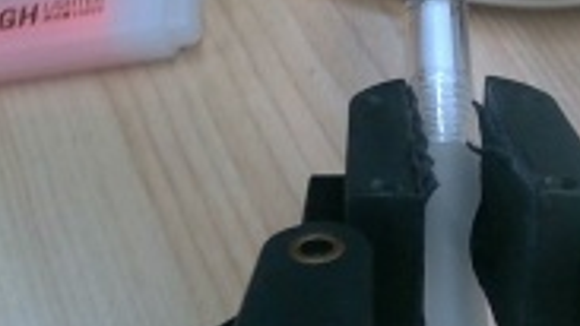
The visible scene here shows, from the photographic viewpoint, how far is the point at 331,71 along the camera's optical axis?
173 millimetres

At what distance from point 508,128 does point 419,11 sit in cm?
2.6

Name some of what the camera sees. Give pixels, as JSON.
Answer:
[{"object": "clear pen", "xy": [435, 17]}]

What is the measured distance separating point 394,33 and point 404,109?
0.298 ft

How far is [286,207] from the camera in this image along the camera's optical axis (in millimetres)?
162

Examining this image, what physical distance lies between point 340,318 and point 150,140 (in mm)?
123

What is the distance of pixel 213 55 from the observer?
183mm

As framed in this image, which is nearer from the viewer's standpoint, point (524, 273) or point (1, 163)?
point (524, 273)

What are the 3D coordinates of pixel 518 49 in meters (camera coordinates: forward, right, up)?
(0.165, 0.057, 0.028)

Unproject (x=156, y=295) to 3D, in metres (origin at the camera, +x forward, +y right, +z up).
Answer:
(0.161, -0.028, -0.029)

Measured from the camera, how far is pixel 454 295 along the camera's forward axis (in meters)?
0.088

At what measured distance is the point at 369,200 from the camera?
7.4 centimetres

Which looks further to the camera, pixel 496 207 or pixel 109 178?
pixel 109 178

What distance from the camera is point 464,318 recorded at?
0.088m

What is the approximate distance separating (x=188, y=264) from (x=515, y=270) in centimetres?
9.9

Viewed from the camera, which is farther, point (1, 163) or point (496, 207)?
point (1, 163)

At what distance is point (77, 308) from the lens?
0.164 m

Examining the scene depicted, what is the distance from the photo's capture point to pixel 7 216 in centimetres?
17.7
